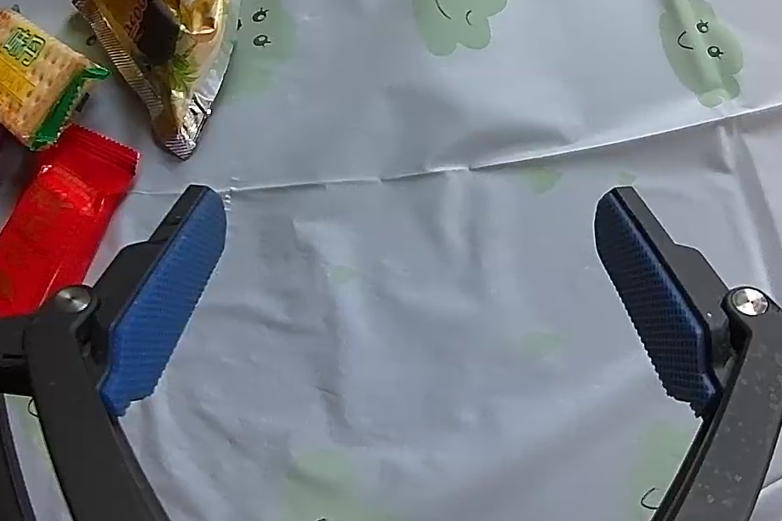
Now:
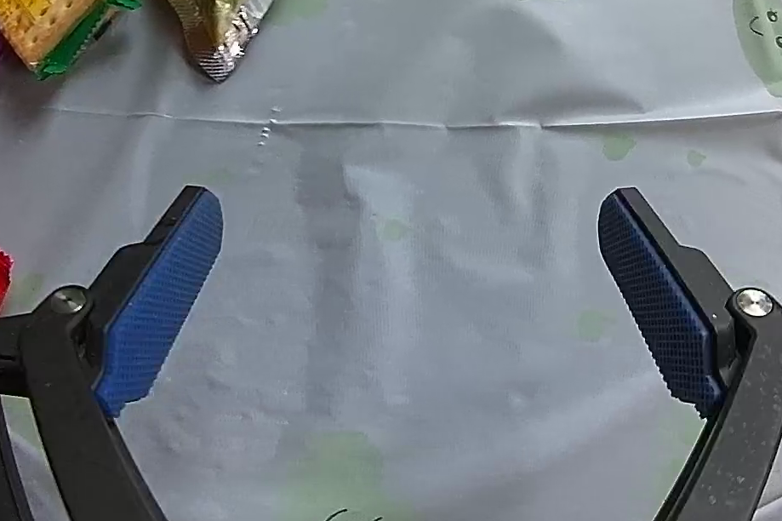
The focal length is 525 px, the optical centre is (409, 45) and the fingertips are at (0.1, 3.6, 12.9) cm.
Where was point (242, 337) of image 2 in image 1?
[225, 374]
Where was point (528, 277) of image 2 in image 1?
[471, 307]
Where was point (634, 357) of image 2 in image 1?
[582, 372]
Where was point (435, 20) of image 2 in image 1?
[368, 83]
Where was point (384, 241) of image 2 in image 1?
[335, 284]
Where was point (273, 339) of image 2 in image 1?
[251, 374]
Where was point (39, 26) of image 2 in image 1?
[27, 106]
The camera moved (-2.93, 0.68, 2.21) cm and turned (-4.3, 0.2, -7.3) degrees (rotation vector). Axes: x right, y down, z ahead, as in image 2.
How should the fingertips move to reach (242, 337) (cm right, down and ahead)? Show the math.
In image 1: (225, 374)
Lens distortion: too large to triangulate
Estimated depth ≈ 14.1 cm
Right of the camera ≈ -5.2 cm
Down from the camera ≈ 9.2 cm
From the fingertips = (right, down, depth) - fingertips = (-5.2, 9.2, 14.1) - (0.1, 3.6, 12.9) = (-5.3, 5.6, 1.2) cm
If I closed now, would that point be between the fingertips? no
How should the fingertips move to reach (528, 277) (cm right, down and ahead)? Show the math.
In image 1: (471, 307)
Lens distortion: too large to triangulate
Estimated depth ≈ 15.6 cm
Right of the camera ≈ 3.9 cm
Down from the camera ≈ 7.6 cm
From the fingertips = (right, down, depth) - fingertips = (3.9, 7.6, 15.6) - (0.1, 3.6, 12.9) = (3.8, 4.0, 2.7) cm
If I closed now, would that point be between the fingertips? no
